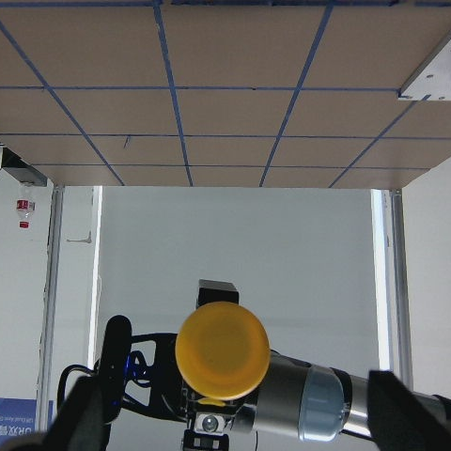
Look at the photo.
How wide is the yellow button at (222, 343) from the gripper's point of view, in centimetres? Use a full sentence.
A gripper closing on the yellow button at (222, 343) needs an opening of about 3.8 cm.
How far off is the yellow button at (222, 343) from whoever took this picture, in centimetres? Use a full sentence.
Measured from the camera, the yellow button at (222, 343) is 17.7 cm away.
